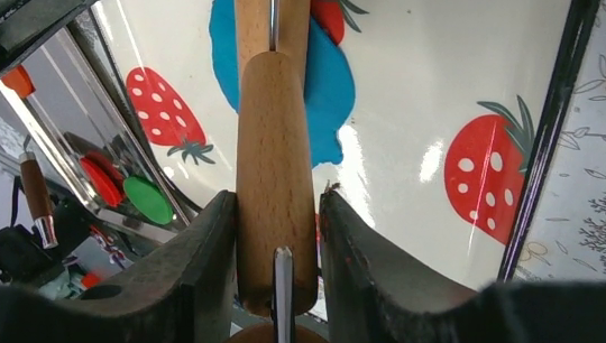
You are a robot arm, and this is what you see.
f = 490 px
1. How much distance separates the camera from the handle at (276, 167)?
140 mm.
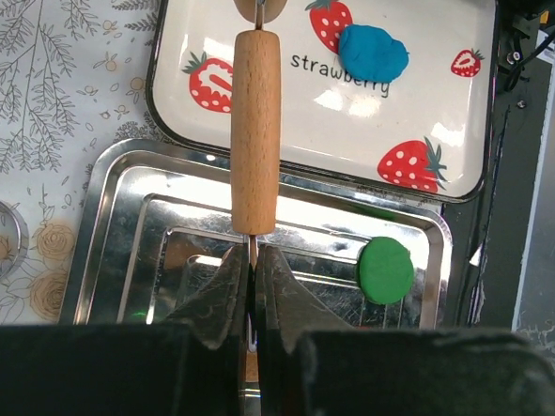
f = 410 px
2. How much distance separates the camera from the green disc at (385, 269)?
398 mm.
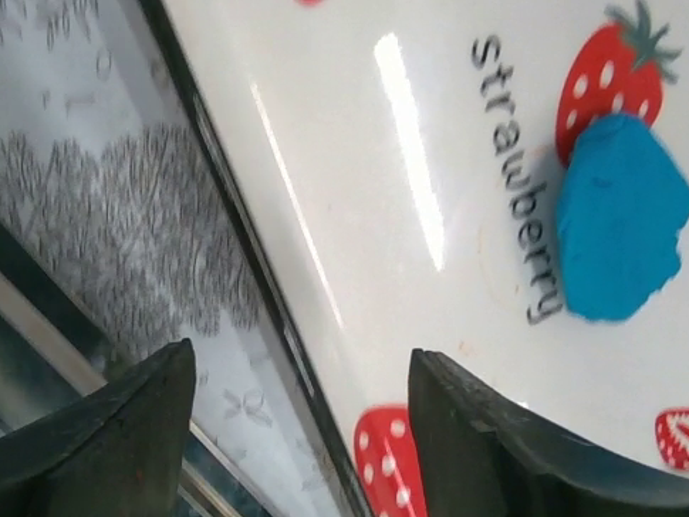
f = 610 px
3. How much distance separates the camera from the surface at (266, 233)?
196 mm.
